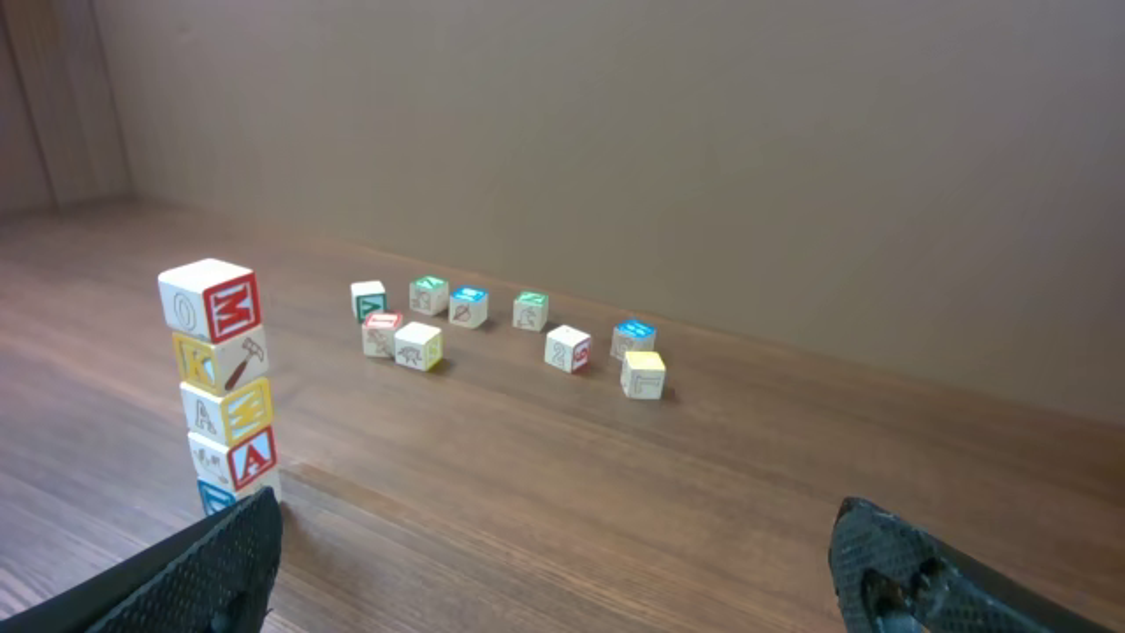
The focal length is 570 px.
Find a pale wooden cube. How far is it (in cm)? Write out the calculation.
Location: (419, 336)
Opposite edges: (396, 346), (442, 346)
Size in pixels = 442 - 396 = 46 px
Real size ≈ 3.9 cm
Depth = focal length · real size / size in pixels = 570 · 3.9 / 46 = 48.3 cm
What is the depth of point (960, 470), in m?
0.436
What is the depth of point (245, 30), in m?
0.737
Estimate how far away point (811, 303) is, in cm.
58.5
